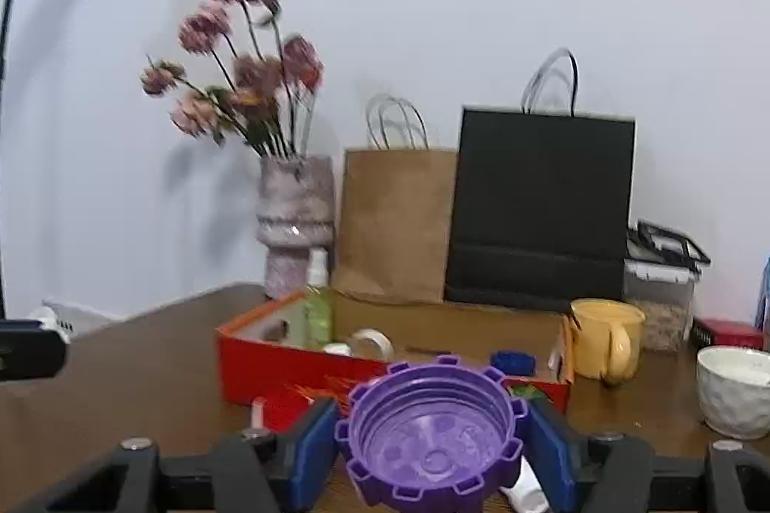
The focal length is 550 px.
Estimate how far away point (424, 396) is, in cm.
14.2
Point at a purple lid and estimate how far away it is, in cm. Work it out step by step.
Location: (431, 438)
Opposite edges: (341, 453), (523, 427)
Apparent span = √((523 − 341)² + (453 − 427)²) = 184 px
Real span ≈ 4.3 cm
Depth = focal length × real span / apparent span = 550 × 4.3 / 184 = 12.9 cm
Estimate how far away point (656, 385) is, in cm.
62.3
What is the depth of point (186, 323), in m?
0.744
